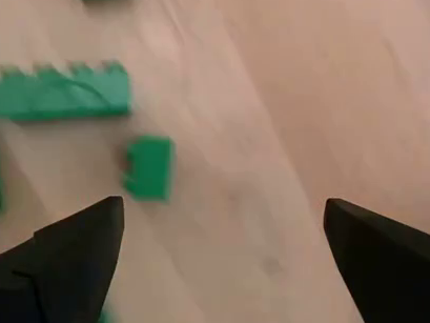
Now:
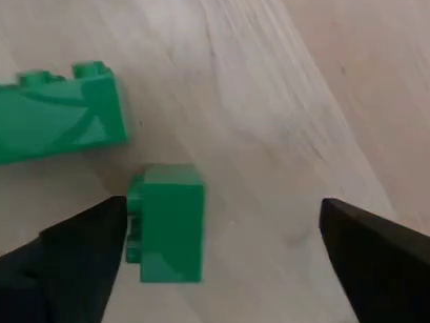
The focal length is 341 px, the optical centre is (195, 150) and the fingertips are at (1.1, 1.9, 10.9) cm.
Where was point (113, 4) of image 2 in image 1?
[125, 32]
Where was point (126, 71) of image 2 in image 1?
[132, 74]
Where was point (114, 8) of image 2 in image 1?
[125, 34]
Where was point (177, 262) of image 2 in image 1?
[152, 185]
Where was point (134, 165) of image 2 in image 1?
[129, 136]
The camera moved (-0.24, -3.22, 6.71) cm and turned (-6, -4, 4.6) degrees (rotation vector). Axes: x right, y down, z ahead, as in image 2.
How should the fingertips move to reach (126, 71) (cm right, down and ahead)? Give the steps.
Match in image 1: (132, 74)
Lens distortion: small
Corrected for the turn = (132, 74) rotated by (6, 4, -4.6) degrees = (147, 41)
Disparity in y = 41 - 71 = -30 px
Pixels from centre = 41 - 150 = -109 px
Depth = (focal length × move down - pixels from centre × move ahead) / disparity = (341 × (-3.22) - (-109) × 6.71) / (-30) = (-1098.02 - (-731.39)) / (-30) = -366.63 / (-30) = 12.2 cm
Right of the camera = (x - centre x) × depth / focal length = (126 - 195) × 12.2 / 341 = -2.5 cm
Down from the camera = (y - centre y) × depth / focal length = (71 - 150) × 12.2 / 341 = -2.8 cm
Offset = (right, down, depth) - fingertips = (-2.5, -2.8, 12.2) - (1.1, 1.9, 10.9) = (-3.6, -4.7, 1.3) cm
If I closed now, would that point be between the fingertips? no
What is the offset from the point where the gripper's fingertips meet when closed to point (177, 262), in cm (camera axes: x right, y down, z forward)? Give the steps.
Match in image 1: (152, 185)
Lens distortion: small
Corrected for the turn = (152, 185) rotated by (6, 4, -4.6) degrees = (178, 151)
Disparity in y = 151 - 262 = -111 px
Pixels from centre = 151 - 150 = 1 px
Depth = (focal length × move down - pixels from centre × move ahead) / disparity = (341 × (-3.22) - 1 × 6.71) / (-111) = (-1098.02 - 6.71) / (-111) = -1104.73 / (-111) = 10.0 cm
Right of the camera = (x - centre x) × depth / focal length = (177 - 195) × 10.0 / 341 = -0.5 cm
Down from the camera = (y - centre y) × depth / focal length = (262 - 150) × 10.0 / 341 = 3.3 cm
Offset = (right, down, depth) - fingertips = (-0.5, 3.3, 10.0) - (1.1, 1.9, 10.9) = (-1.6, 1.4, -0.9) cm
If I closed now, would that point be between the fingertips? maybe
